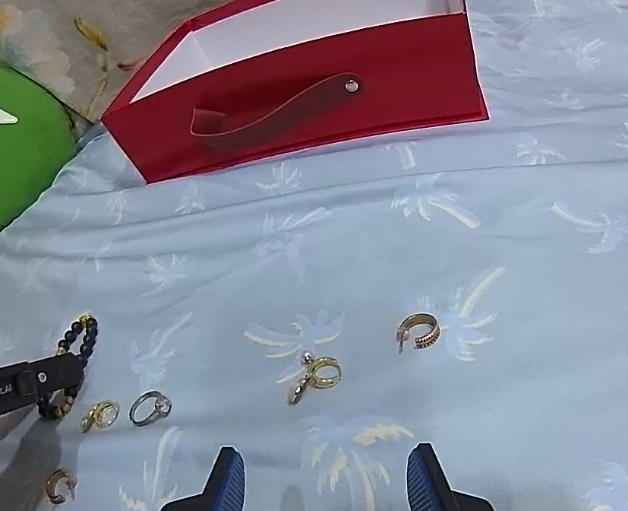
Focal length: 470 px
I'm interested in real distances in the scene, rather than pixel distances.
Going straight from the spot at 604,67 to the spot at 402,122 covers 226mm.
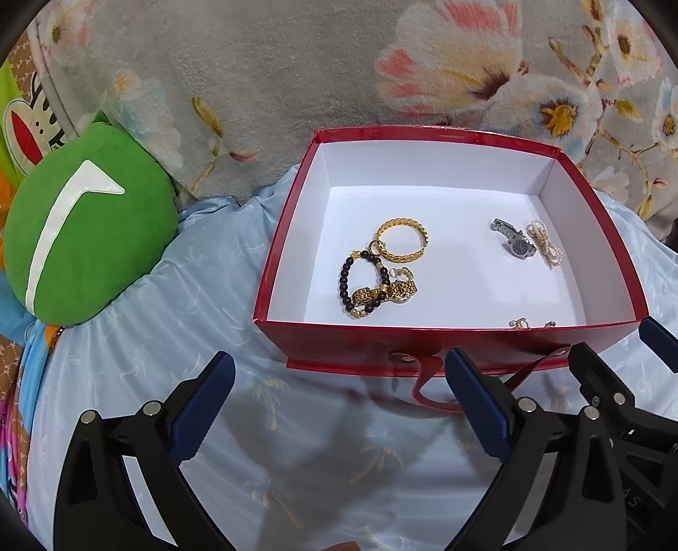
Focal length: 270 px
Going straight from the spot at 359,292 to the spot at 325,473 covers 160mm.
